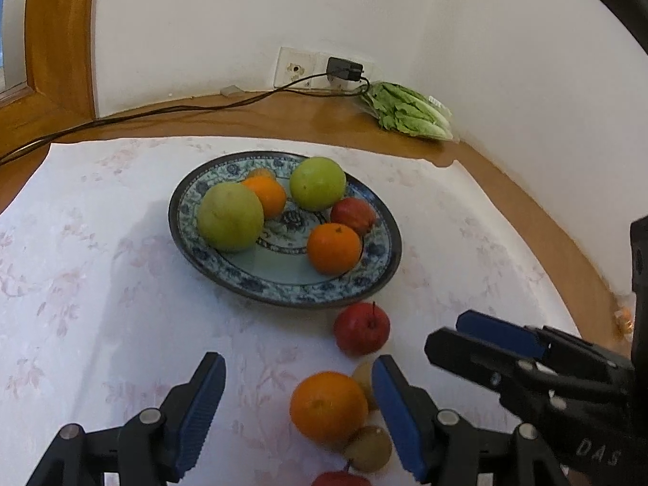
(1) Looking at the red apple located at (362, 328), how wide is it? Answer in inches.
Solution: 1.2 inches.
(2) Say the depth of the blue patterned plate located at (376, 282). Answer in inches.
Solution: 7.3 inches.
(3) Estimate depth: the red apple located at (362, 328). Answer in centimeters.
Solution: 15.0 centimeters.
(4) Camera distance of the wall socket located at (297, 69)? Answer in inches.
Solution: 18.3 inches.
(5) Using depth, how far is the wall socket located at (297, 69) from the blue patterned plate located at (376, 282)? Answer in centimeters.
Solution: 50.1 centimeters.
